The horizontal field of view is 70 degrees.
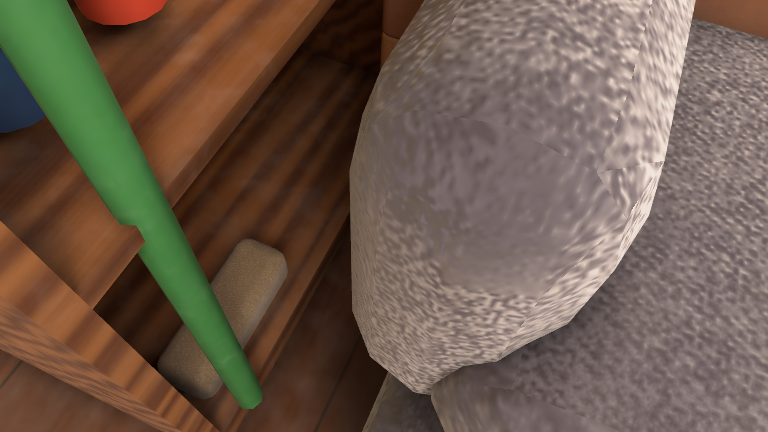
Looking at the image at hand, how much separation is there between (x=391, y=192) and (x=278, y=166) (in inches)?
28.51

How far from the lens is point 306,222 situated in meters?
0.855

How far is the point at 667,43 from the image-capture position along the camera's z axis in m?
0.235

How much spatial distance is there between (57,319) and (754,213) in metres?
0.406

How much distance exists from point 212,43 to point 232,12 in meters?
0.042

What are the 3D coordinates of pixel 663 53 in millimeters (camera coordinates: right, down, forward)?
(118, -69, 230)

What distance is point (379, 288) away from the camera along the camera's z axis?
0.895ft

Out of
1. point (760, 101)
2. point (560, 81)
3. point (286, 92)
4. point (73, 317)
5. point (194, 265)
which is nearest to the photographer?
point (560, 81)

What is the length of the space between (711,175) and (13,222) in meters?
0.437

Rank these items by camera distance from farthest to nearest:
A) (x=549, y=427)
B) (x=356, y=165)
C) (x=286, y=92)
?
(x=286, y=92)
(x=549, y=427)
(x=356, y=165)

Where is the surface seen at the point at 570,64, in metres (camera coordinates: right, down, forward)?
(0.068, -0.055, 0.197)

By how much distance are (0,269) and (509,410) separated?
0.261m

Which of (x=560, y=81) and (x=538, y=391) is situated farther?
(x=538, y=391)

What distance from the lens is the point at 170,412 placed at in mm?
512

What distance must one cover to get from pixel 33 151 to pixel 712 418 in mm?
444

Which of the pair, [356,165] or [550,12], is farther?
[356,165]

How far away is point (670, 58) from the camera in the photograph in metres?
0.236

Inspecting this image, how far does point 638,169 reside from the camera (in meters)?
0.205

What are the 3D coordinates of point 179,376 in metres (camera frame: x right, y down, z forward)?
(-0.253, 0.199, 0.674)

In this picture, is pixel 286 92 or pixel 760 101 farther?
pixel 286 92

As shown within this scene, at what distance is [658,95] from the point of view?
0.220 metres

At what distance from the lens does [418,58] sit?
218 mm

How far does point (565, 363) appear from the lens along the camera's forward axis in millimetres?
270
